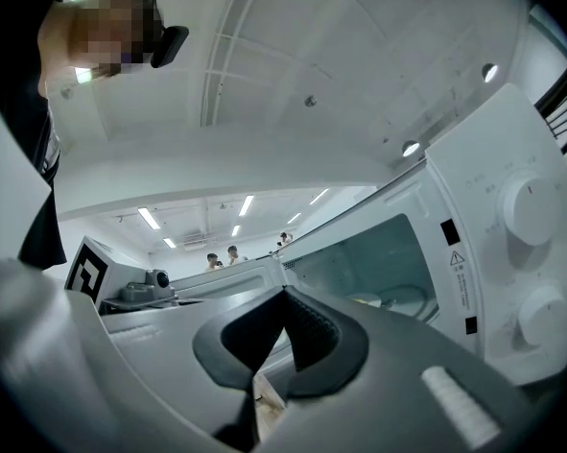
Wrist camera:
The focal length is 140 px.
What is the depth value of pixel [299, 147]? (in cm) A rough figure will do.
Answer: 268
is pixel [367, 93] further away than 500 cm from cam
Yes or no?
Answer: No
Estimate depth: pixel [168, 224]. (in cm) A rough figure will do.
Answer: 417
